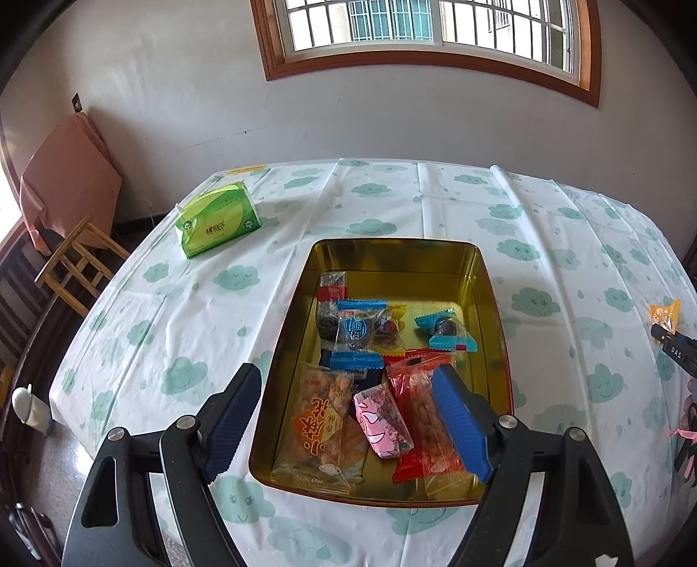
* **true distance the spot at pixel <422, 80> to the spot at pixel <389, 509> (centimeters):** 126
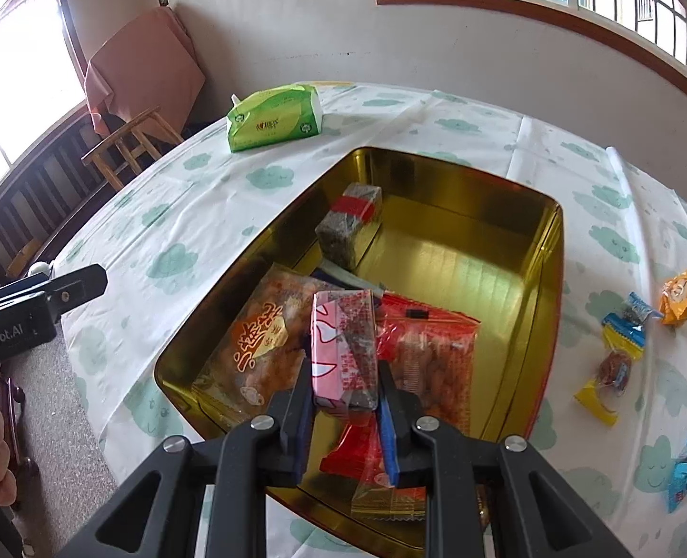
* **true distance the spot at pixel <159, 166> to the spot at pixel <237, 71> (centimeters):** 161
